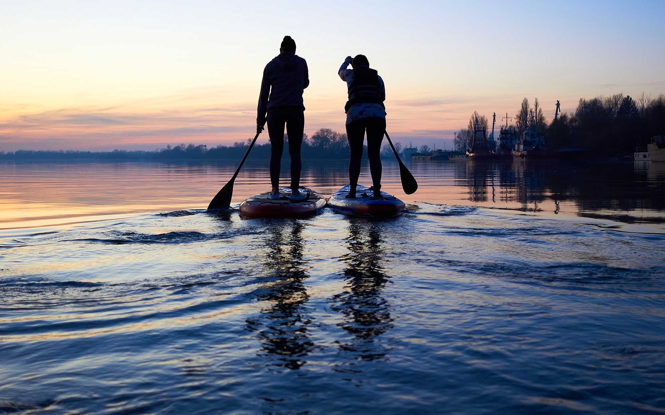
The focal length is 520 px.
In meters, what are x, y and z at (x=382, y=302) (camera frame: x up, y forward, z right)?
(-0.52, 2.80, 0.27)

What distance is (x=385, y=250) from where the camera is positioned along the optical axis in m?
4.46

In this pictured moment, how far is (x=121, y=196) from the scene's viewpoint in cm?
1254

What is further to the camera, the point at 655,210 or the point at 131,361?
the point at 655,210

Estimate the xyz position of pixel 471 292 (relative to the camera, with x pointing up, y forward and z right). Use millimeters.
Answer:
(-496, 3025, 810)

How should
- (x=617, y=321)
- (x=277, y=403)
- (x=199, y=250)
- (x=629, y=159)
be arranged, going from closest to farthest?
(x=277, y=403) < (x=617, y=321) < (x=199, y=250) < (x=629, y=159)

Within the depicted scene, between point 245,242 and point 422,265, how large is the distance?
1.87 meters

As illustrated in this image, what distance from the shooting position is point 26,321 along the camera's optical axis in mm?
2527

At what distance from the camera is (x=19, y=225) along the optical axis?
273 inches

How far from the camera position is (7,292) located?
3088mm

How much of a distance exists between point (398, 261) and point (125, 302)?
2009 millimetres

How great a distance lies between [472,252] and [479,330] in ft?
6.89

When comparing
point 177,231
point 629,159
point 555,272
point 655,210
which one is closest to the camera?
point 555,272

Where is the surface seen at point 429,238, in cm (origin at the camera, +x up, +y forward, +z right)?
(-31, 519, 97)

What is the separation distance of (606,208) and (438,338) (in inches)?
284

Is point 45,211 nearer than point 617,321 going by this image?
No

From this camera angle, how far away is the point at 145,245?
4887 mm

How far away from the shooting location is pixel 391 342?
2.20m

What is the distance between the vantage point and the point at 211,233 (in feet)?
18.5

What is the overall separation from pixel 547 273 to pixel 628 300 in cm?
71

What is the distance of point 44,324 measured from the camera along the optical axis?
2494mm

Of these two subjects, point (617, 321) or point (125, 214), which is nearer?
point (617, 321)

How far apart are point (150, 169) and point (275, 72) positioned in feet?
131
